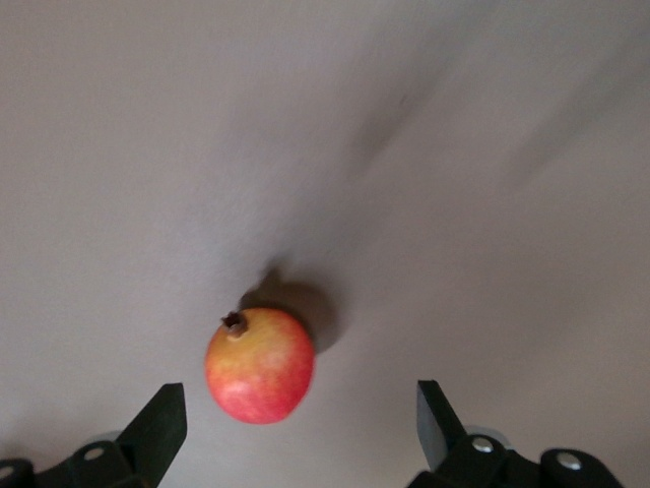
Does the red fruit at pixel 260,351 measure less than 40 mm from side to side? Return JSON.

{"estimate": false}

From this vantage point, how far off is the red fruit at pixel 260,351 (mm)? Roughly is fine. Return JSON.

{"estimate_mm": 247}

